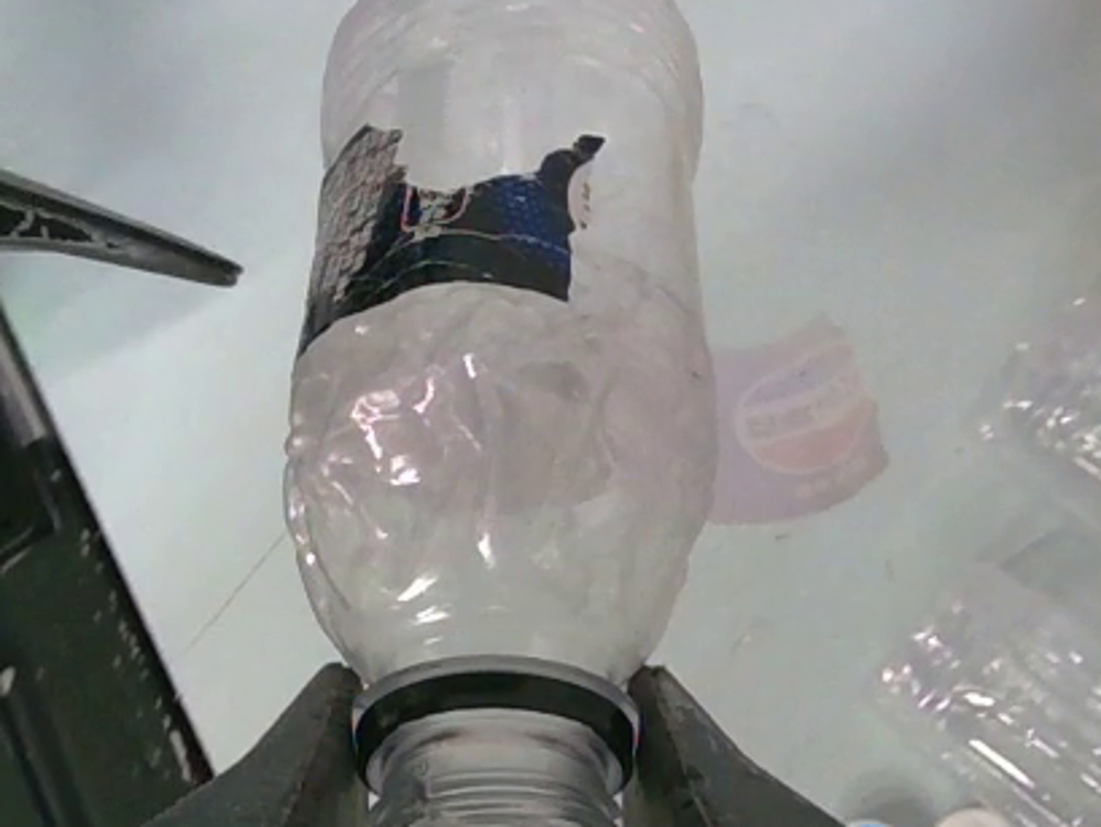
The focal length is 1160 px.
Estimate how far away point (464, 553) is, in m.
0.12
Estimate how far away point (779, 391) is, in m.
0.42
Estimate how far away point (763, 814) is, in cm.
9.4
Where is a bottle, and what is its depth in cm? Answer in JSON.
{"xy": [499, 389], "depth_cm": 12.4}
